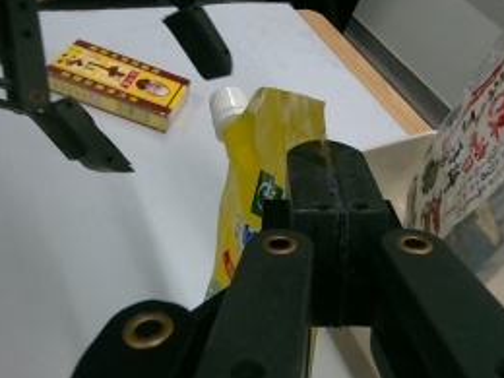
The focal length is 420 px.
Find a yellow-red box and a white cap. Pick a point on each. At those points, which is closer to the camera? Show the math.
Yellow-red box: pixel (109, 80), depth ≈ 38.8 cm
White cap: pixel (229, 101), depth ≈ 20.3 cm
Compare the depths: 20.3 < 38.8
Closer to the camera: white cap
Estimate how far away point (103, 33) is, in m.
0.469
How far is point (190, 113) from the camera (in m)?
0.421
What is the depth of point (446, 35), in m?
1.492
